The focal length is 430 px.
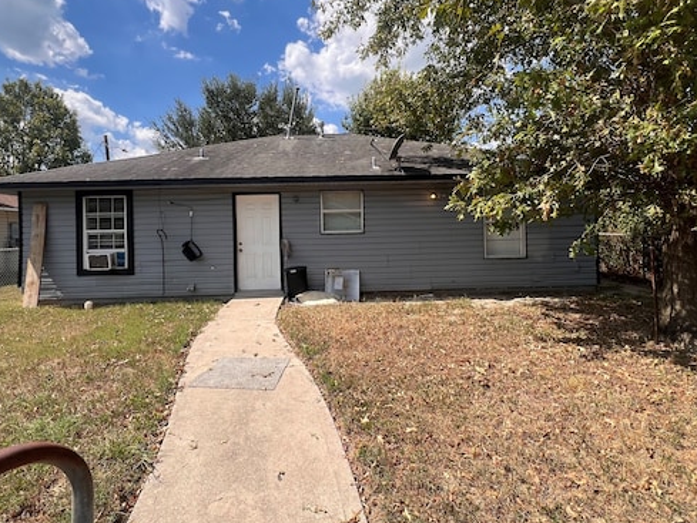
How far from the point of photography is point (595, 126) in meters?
4.54

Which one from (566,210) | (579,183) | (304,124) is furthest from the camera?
(304,124)

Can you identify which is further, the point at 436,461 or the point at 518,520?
the point at 436,461

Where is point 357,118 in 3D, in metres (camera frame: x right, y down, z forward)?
(0.49, -8.56, 25.24)

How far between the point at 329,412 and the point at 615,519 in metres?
2.10

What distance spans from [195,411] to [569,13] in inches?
234

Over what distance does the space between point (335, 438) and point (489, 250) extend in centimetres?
729

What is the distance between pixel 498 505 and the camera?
2.72m

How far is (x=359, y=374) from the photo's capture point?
15.4 feet

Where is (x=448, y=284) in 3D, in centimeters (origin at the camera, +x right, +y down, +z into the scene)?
(220, 47, 972)

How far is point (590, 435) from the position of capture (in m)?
3.49

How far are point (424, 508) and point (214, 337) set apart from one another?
4.22m

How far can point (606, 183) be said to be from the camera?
5.40 m

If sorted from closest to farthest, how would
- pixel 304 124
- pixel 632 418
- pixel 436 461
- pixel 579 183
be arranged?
pixel 436 461, pixel 632 418, pixel 579 183, pixel 304 124

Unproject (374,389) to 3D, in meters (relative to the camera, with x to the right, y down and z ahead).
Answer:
(0.24, 1.22, 4.28)

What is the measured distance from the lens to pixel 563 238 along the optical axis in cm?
980

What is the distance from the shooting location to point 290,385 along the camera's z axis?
4467mm

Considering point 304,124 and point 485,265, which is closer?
point 485,265

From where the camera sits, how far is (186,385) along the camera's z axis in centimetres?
447

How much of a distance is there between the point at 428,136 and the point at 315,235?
3819 millimetres

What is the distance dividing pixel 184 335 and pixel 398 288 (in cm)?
488

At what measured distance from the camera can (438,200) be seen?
30.8 ft
